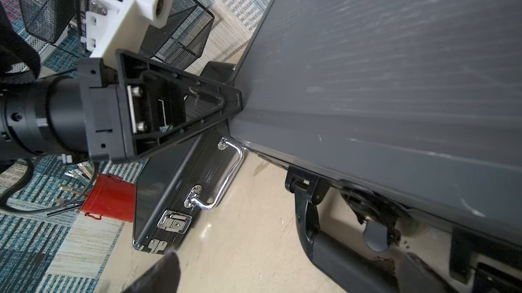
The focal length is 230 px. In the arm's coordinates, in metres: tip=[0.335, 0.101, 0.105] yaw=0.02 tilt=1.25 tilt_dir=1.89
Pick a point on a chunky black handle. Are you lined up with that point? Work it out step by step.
Chunky black handle: at (348, 263)
Going straight down, the gripper lands at: (372, 289)
Gap right in the picture ≈ -0.014 m
Gap up in the picture ≈ 0.015 m
Picture right, in the arm's axes = (cos(yaw), sin(yaw)) = (cos(0.02), sin(0.02)) = (1.000, 0.020)
Picture up, in the arm's axes = (-sin(yaw), cos(yaw)) = (-0.020, 1.000)
Move = gap right × picture right + gap up × picture up = -0.014 × (1.000, 0.020) + 0.015 × (-0.020, 1.000) = (-0.014, 0.015) m
Target = tip + move = (0.335, 0.101) + (-0.014, 0.015) = (0.321, 0.116) m
Distance to move = √((-0.014)² + 0.015²) = 0.021 m
Lined up (within 0.02 m)? 0.021 ≥ 0.02, so no
